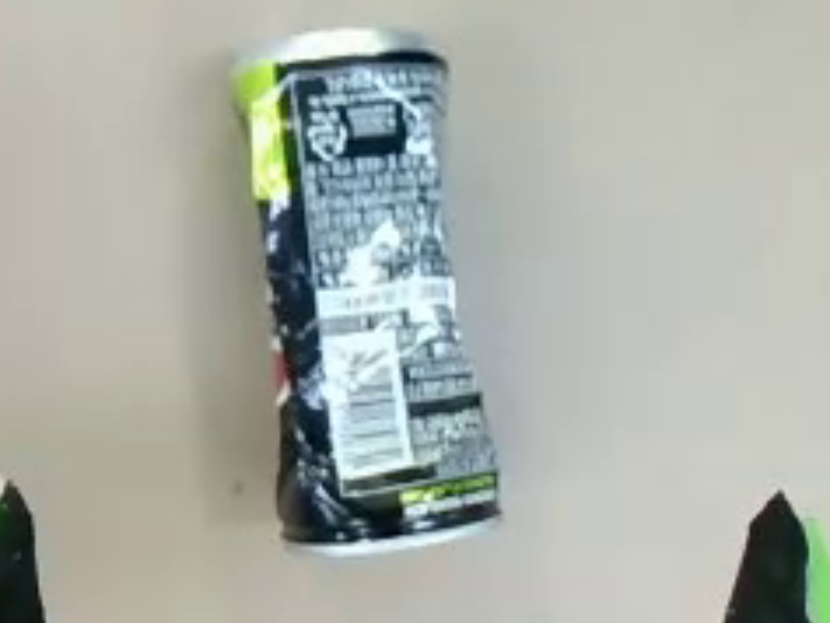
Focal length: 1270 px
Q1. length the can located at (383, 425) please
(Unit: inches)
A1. The length of the can located at (383, 425) is about 4.4 inches.

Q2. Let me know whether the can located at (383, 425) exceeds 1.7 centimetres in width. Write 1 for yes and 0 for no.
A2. 1

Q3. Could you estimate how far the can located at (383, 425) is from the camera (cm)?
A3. Looking through the camera, the can located at (383, 425) is about 26.9 centimetres away.

